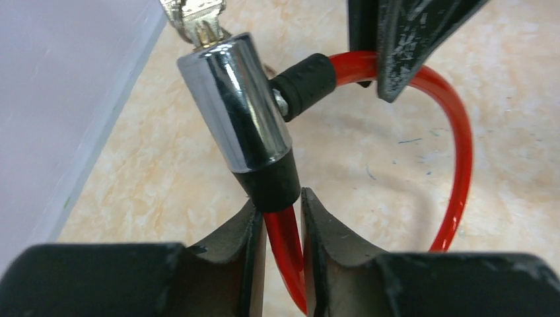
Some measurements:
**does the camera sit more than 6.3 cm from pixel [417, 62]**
Yes

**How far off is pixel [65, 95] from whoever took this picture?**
~35.5 cm

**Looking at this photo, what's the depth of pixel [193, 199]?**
~33.6 cm

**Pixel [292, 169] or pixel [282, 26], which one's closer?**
Pixel [292, 169]

